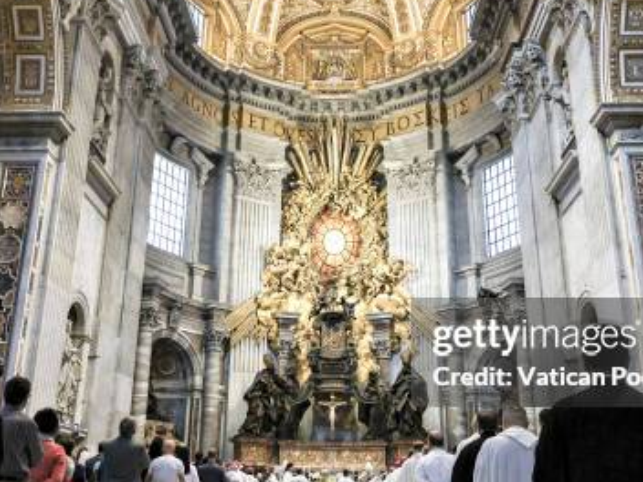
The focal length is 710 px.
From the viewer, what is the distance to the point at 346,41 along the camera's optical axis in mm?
22355

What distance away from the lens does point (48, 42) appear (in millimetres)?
9867

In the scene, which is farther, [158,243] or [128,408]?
[158,243]

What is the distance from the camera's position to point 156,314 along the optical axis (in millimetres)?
15992

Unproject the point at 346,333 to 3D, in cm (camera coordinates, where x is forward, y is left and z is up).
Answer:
(1779, -62, -231)

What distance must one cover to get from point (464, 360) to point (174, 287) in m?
7.21

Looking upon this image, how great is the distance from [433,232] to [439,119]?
3191 mm

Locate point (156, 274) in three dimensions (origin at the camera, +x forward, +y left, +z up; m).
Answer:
(16.75, 3.93, -0.80)

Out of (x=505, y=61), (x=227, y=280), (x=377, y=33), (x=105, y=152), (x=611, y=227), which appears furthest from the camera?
(x=377, y=33)

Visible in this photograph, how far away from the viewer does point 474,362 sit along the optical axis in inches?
664

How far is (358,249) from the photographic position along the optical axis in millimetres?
19729

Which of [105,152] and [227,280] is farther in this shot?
[227,280]

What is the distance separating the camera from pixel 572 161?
10.9 metres

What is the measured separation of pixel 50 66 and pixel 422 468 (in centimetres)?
743

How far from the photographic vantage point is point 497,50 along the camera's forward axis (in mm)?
16441

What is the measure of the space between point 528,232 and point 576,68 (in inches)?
161

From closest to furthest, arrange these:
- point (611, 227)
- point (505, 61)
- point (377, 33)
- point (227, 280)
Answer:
point (611, 227) < point (505, 61) < point (227, 280) < point (377, 33)

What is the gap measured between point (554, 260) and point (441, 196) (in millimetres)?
6649

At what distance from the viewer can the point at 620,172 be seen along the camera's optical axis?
901 cm

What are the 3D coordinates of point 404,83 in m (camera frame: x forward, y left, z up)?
(19.99, -2.35, 4.49)

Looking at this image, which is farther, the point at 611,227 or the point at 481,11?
the point at 481,11

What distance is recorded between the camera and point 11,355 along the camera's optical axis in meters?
8.55

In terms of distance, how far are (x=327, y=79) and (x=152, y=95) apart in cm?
842
